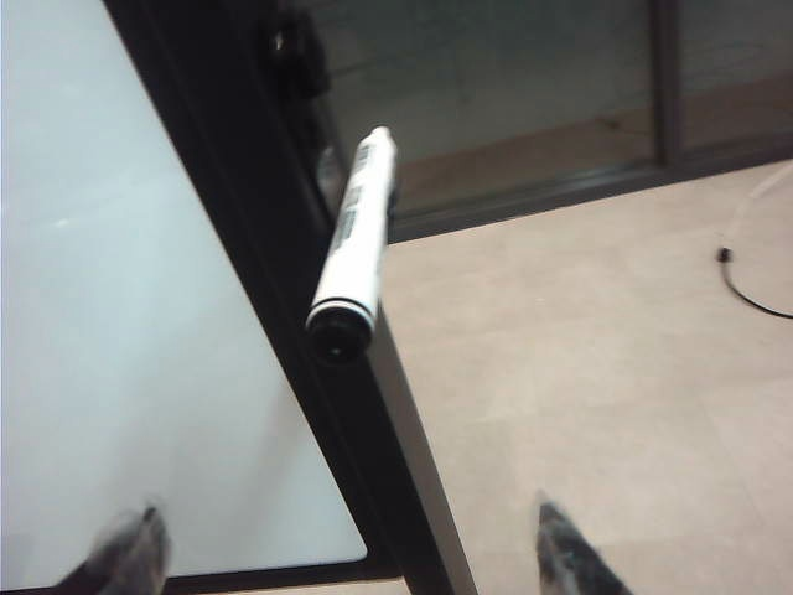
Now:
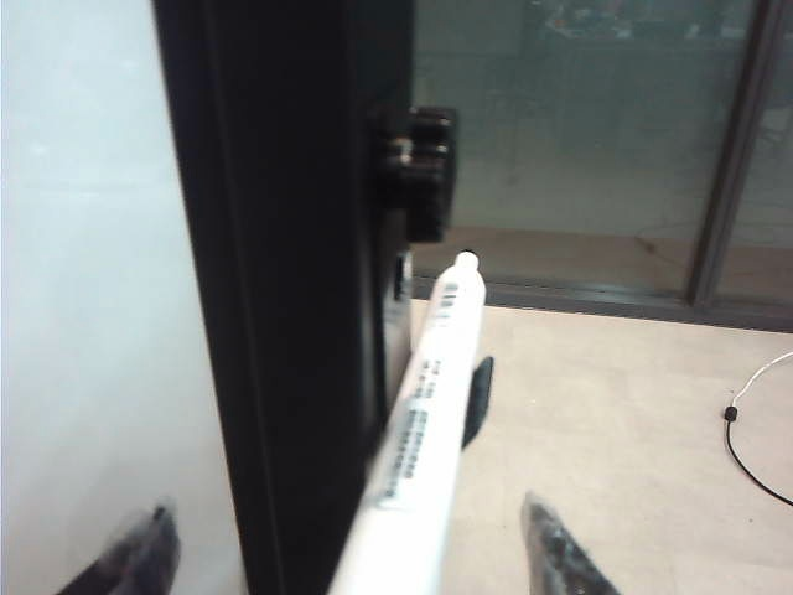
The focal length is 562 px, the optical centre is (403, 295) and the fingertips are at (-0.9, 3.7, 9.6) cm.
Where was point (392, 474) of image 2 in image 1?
[338, 239]
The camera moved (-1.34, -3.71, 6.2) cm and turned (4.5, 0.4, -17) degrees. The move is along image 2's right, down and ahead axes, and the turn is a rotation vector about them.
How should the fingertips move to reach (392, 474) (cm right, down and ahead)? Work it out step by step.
In image 1: (338, 239)
Lens distortion: small
Without the rotation = (338, 239) rotated by (-4.5, -0.4, 17) degrees = (347, 266)
Disparity in y = 266 - 474 = -208 px
Pixels from centre = 266 - 295 = -29 px
Depth = (focal length * move down - pixels from centre * move ahead) / disparity = (562 * (-3.71) - (-29) * 6.2) / (-208) = (-2085.02 - (-179.8)) / (-208) = -1905.22 / (-208) = 9.2 cm
Right of the camera = (x - centre x) * depth / focal length = (392 - 403) * 9.2 / 562 = -0.2 cm
Down from the camera = (y - centre y) * depth / focal length = (474 - 295) * 9.2 / 562 = 2.9 cm
Offset = (right, down, depth) - fingertips = (-0.2, 2.9, 9.2) - (-0.9, 3.7, 9.6) = (0.7, -0.8, -0.4) cm
Between the fingers? yes
